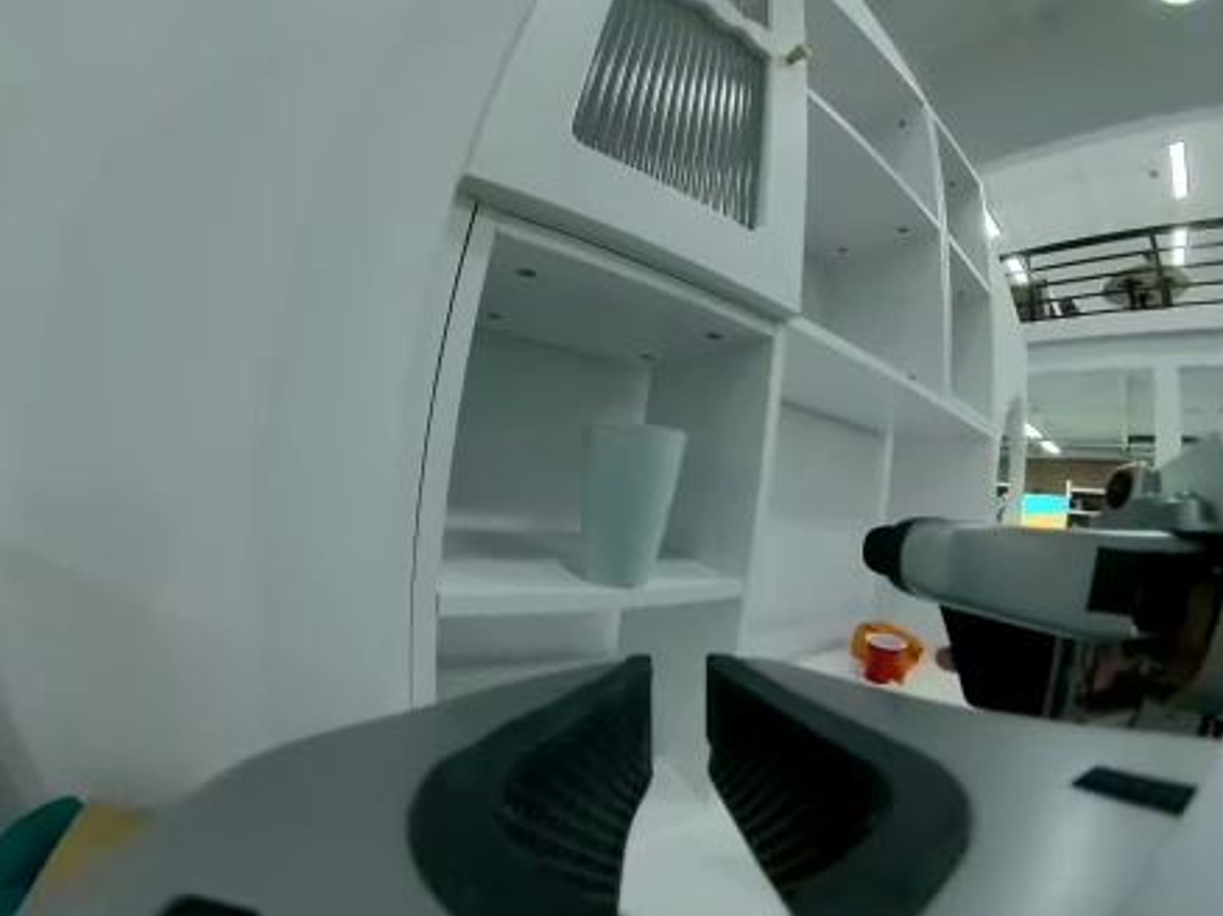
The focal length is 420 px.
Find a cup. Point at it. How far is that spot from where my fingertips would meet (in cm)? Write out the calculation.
Where the fingertips would meet: pixel (700, 641), depth ≈ 11.0 cm
Cup: pixel (629, 464), depth ≈ 29.3 cm
Forward = object depth − fingertip depth = 29.3 − 11.0 = 18.3 cm
Right of the fingertips ≈ -3.7 cm
Down from the fingertips ≈ -4.2 cm
Straight-line distance = √(forward² + right² + down²) = √(18.3² + (-3.7)² + (-4.2)²) = 19.1 cm
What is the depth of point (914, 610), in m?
0.877
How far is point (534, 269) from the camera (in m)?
0.289
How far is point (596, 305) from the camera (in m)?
0.356
